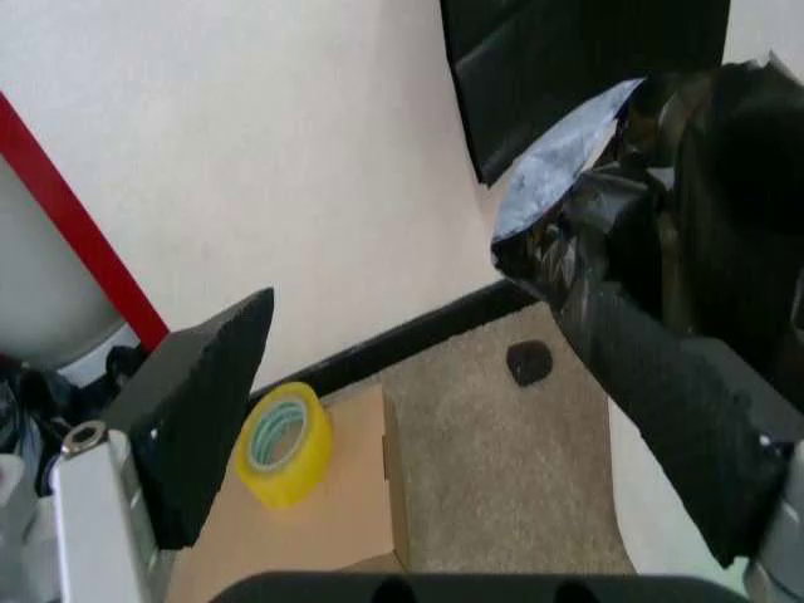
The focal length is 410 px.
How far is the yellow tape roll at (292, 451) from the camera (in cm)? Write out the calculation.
Actual size ≈ 12.2 cm
Edge pixels: (253, 412), (320, 479)
Size in the image = sqrt((320 - 253)^2 + (479 - 412)^2) = 95 px
Depth = focal length * actual size / size in the image = 410 * 12.2 / 95 = 52.7 cm
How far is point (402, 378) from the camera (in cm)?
64.4
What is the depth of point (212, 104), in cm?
45.7
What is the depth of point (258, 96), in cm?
46.0
